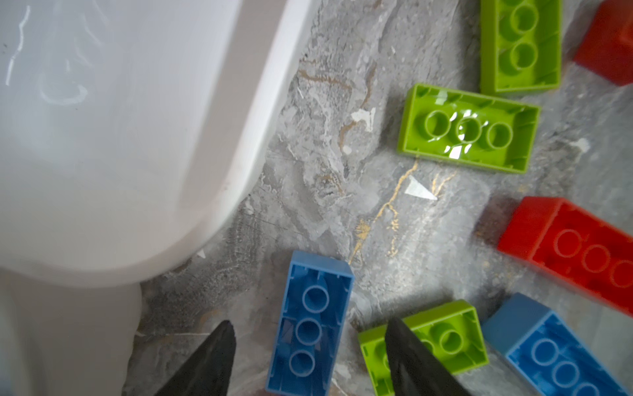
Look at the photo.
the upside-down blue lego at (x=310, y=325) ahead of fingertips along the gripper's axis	13 millimetres
